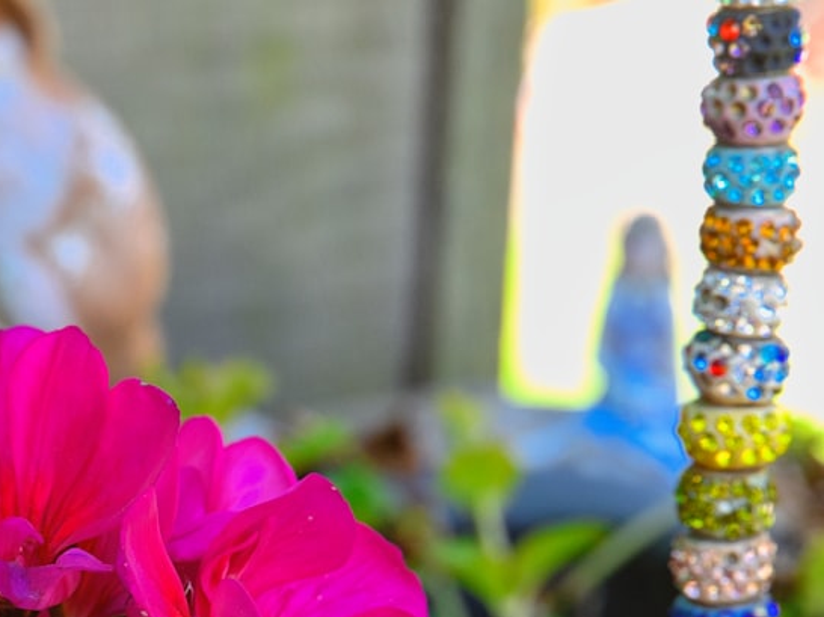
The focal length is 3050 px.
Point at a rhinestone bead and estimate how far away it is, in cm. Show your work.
Location: (734, 435)
Edge pixels: (678, 433), (791, 436)
Size in the image = √((791 - 678)² + (436 - 433)²) = 113 px
True size ≈ 1.2 cm
Depth = focal length × true size / size in the image = 3050 × 1.2 / 113 = 32.4 cm
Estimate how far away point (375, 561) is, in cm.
29.5
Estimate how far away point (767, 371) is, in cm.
32.4
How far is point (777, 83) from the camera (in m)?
0.319
